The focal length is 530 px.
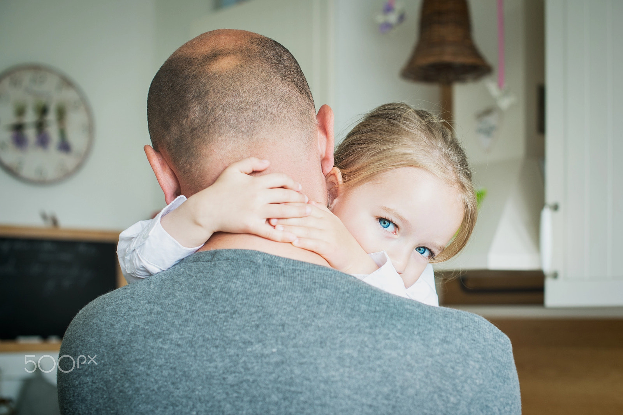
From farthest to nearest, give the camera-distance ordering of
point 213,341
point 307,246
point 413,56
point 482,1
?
point 482,1 → point 413,56 → point 307,246 → point 213,341

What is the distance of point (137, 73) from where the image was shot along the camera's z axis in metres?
3.52

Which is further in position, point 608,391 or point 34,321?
point 34,321

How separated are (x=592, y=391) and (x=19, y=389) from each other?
272cm

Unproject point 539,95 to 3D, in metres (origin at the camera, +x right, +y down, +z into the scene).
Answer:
(1.03, -0.51, 2.39)

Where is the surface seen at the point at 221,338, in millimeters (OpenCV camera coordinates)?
(-89, 130, 526)

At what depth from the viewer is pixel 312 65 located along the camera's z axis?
2.50 meters

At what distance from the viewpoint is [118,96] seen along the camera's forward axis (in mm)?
3396

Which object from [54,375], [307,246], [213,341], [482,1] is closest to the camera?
[213,341]

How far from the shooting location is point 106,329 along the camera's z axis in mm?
575

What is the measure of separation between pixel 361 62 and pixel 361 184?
1.61m

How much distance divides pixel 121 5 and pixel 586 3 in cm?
277

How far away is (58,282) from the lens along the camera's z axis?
3.03 m

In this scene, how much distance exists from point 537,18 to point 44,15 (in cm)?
269

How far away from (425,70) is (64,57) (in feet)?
7.30

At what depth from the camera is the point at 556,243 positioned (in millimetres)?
1980

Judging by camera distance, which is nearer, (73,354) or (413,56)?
(73,354)

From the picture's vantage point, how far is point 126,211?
340 centimetres

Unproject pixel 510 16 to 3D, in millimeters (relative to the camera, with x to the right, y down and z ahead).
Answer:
(899, -863, 2398)

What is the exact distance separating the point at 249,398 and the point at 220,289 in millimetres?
112

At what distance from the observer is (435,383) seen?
0.52 meters

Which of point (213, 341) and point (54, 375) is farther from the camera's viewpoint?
point (54, 375)

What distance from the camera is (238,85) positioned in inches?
27.0
